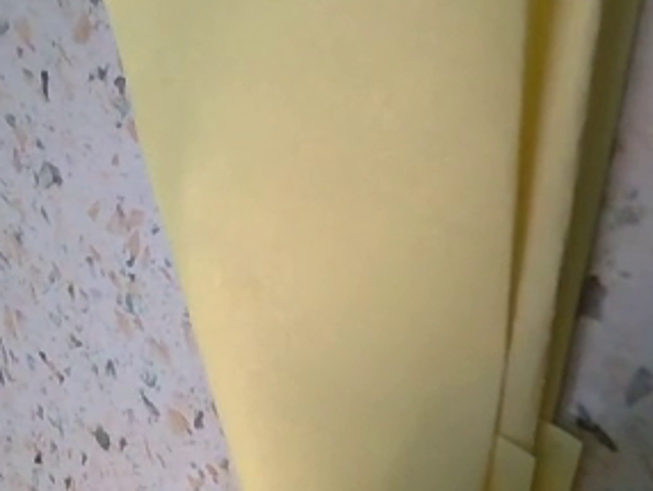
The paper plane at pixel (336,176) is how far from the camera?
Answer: 0.079 m.
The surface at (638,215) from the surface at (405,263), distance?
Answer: 0.020 m.
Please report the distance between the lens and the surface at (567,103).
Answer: 0.063 m.
